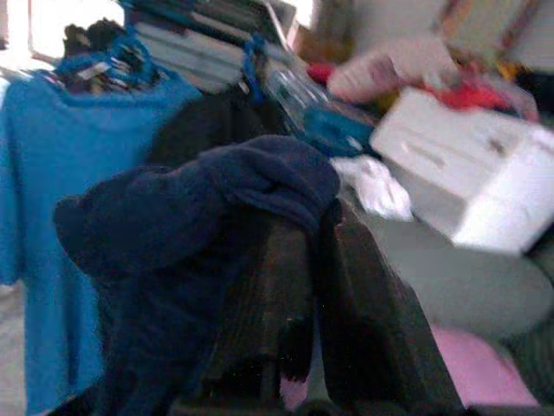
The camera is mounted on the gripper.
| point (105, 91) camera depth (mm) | 541 |
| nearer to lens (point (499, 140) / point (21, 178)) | point (21, 178) |
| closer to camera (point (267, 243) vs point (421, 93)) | point (267, 243) |
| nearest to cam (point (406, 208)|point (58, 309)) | point (58, 309) |
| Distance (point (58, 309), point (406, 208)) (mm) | 776 |
